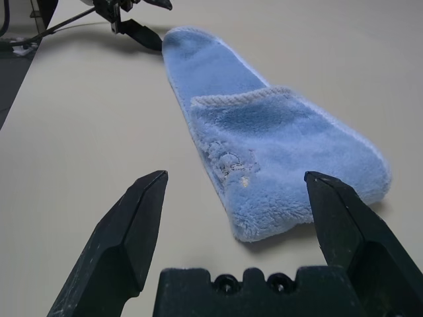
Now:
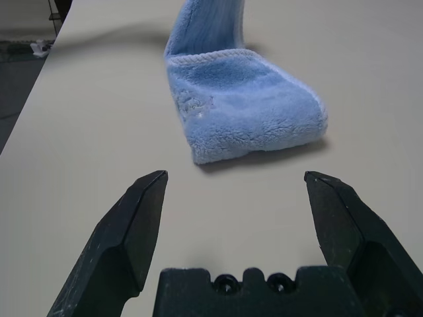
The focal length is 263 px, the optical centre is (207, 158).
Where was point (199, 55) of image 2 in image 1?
[231, 97]
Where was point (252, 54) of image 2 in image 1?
[289, 91]
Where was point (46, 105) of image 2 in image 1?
[40, 151]
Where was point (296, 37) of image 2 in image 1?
[313, 56]
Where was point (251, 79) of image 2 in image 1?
[290, 122]
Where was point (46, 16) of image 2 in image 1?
[26, 13]
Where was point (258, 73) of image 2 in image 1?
[297, 115]
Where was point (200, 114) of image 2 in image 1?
[244, 180]
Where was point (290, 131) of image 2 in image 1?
hidden
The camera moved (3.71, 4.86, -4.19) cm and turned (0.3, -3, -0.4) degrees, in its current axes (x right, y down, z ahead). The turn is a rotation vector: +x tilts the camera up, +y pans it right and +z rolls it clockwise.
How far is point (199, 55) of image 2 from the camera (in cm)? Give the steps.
In image 1: (231, 97)
Lens distortion: small
Without the rotation = (231, 97) rotated by (-0.3, 3, 0.4) degrees = (245, 98)
Disparity in x = 245 − 199 = 46 px
Pixels from centre = 245 − 207 = 38 px
Depth = (focal length × move right − pixels from centre × move ahead) / disparity = (263 × 3.71 − 38 × (-4.19)) / 46 = (975.73 − (-159.22)) / 46 = 1134.95 / 46 = 24.7 cm
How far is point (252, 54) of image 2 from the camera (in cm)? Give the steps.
In image 1: (289, 91)
Lens distortion: small
Without the rotation = (289, 91) rotated by (-0.3, 3, 0.4) degrees = (305, 92)
Disparity in x = 305 − 252 = 53 px
Pixels from centre = 305 − 207 = 98 px
Depth = (focal length × move right − pixels from centre × move ahead) / disparity = (263 × 3.71 − 98 × (-4.19)) / 53 = (975.73 − (-410.62)) / 53 = 1386.35 / 53 = 26.2 cm
